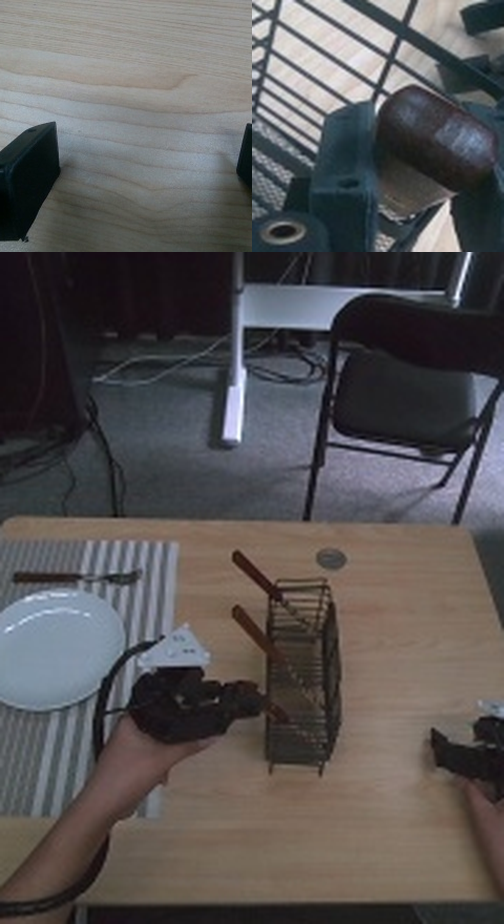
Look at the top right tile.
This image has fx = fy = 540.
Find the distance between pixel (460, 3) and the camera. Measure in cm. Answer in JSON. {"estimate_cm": 48.2}
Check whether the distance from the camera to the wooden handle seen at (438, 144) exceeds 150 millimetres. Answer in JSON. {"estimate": false}
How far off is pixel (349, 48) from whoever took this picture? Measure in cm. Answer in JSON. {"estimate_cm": 39.8}
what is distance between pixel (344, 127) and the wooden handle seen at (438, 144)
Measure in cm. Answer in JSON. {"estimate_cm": 2.3}
